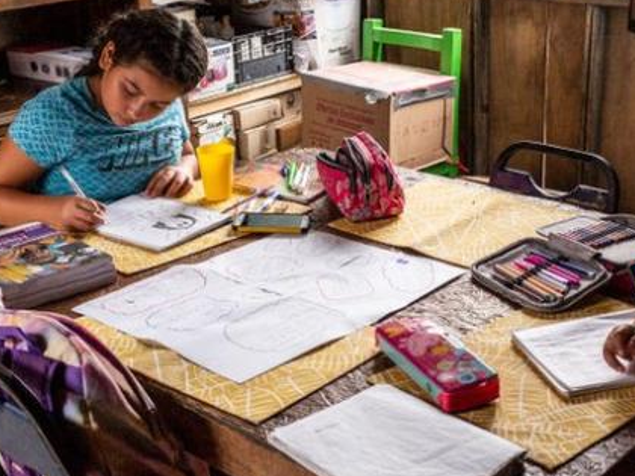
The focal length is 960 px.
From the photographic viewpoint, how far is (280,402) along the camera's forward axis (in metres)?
1.36

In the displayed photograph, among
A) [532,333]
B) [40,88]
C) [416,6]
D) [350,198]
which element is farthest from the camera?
[416,6]

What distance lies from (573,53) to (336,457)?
285 cm

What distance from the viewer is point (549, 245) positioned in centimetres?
179

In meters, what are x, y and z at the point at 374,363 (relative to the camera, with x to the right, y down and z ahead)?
(0.09, 0.19, 1.45)

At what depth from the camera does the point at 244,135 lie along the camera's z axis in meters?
3.74

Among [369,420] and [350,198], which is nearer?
[369,420]

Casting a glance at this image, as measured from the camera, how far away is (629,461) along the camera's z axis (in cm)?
122

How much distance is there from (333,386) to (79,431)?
1.18 feet

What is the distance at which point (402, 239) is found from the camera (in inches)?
76.0

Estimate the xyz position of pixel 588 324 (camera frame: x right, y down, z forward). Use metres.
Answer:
(0.44, 0.14, 1.53)

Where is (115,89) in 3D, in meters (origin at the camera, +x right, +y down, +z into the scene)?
(-0.45, -0.33, 2.23)

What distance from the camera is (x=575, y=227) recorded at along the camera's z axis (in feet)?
6.11

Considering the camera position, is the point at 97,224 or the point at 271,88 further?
the point at 271,88

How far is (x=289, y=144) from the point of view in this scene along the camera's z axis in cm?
394

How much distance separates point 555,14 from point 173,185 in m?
2.05

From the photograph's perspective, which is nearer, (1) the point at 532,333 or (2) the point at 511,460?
(2) the point at 511,460

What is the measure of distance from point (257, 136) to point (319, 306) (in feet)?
7.24

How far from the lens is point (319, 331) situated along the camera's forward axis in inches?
61.3

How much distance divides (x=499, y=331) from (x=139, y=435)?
590 millimetres

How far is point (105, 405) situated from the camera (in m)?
1.32

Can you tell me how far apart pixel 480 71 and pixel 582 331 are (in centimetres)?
266

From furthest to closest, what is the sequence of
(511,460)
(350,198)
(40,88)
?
(40,88) > (350,198) > (511,460)
